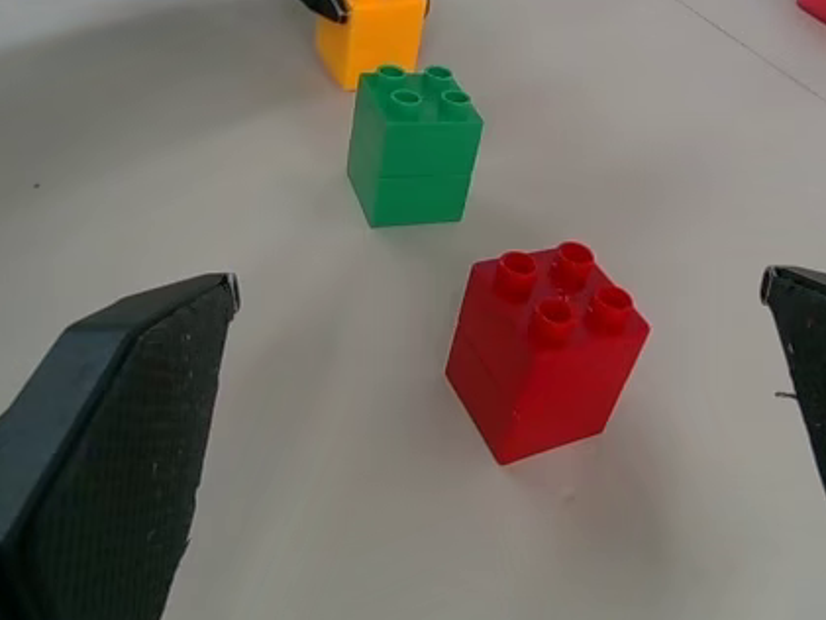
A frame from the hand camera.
In the real world, how wide is the red cube near x=548, y=336? (in meters) 0.050
closer one? the red cube near x=548, y=336 / the green cube near x=416, y=124 red cube
